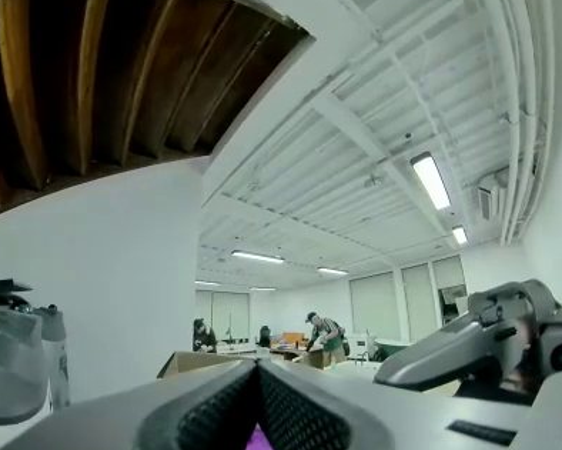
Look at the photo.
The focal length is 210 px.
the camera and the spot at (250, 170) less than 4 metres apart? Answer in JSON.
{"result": true}
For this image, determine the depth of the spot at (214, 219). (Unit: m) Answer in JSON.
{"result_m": 3.02}
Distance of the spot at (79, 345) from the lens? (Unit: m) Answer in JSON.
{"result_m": 0.77}
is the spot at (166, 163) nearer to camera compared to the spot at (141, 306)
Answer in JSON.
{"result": false}
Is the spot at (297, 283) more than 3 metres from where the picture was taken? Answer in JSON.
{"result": true}
